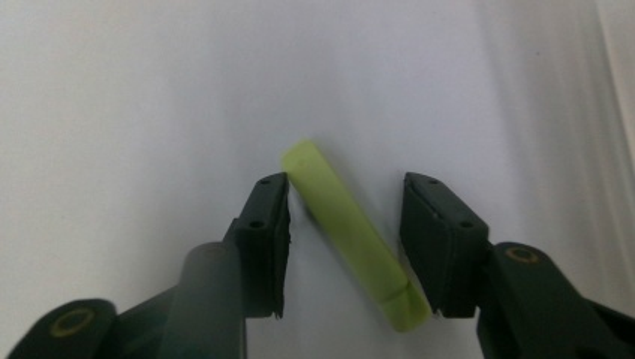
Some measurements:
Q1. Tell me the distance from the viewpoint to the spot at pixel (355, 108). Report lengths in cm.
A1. 11.3 centimeters

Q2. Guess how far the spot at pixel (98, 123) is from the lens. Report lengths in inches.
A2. 5.0 inches

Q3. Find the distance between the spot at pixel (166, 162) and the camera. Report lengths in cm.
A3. 12.3 centimeters

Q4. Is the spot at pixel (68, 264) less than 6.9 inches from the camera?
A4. Yep

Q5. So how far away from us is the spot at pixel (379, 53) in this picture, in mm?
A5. 112 millimeters

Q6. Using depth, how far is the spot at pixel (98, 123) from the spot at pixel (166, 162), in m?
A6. 0.034 meters

